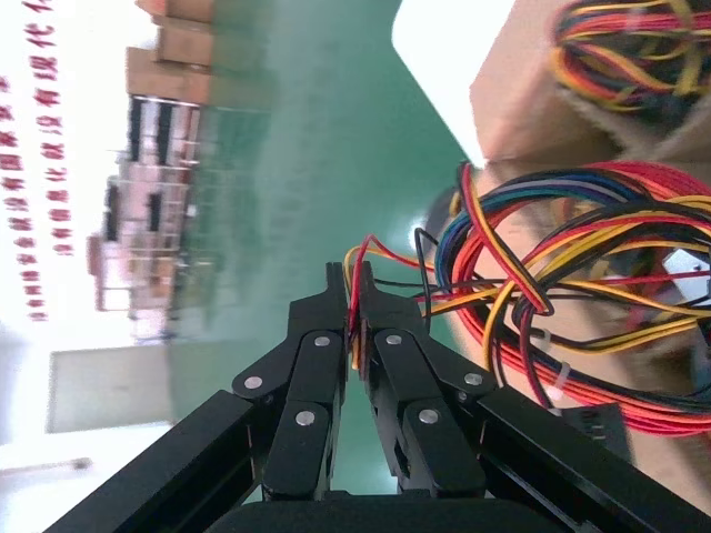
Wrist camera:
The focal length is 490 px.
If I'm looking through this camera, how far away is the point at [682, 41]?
10.8 inches
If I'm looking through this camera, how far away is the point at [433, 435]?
3.6 inches
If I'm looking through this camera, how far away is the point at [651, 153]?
11.5 inches
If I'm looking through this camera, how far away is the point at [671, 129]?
11.3 inches
